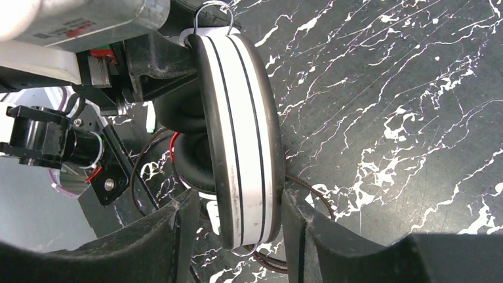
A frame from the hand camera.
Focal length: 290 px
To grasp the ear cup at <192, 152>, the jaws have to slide left.
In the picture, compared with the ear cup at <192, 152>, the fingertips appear lower.
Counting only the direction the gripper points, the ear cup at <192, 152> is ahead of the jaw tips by 0.104 meters.
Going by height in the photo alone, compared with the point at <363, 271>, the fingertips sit higher.
